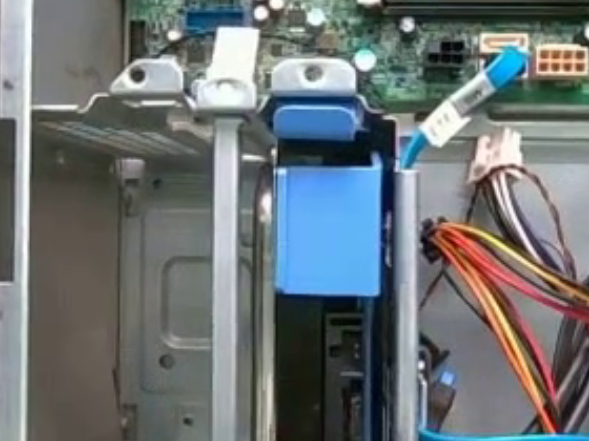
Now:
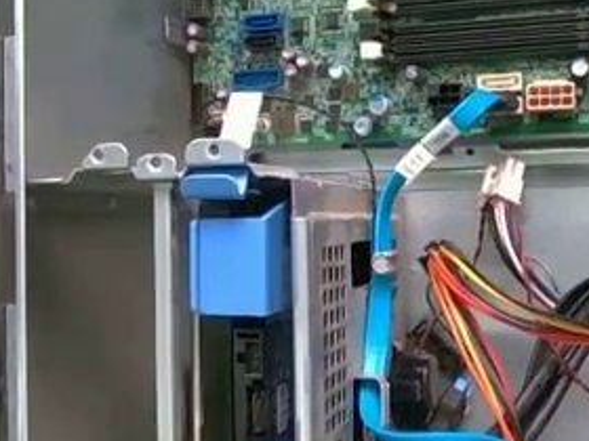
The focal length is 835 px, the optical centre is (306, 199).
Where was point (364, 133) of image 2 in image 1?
hidden
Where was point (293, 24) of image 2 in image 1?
out of view
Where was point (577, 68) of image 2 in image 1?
out of view
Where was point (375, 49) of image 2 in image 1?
out of view
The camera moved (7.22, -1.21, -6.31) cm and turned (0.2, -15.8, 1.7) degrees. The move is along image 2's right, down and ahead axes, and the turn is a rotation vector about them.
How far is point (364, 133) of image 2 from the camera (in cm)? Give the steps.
In image 1: hidden, so can't triangulate
Depth ≈ 36.0 cm
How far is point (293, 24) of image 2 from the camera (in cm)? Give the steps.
In image 1: out of view, so can't triangulate
Depth ≈ 37.2 cm
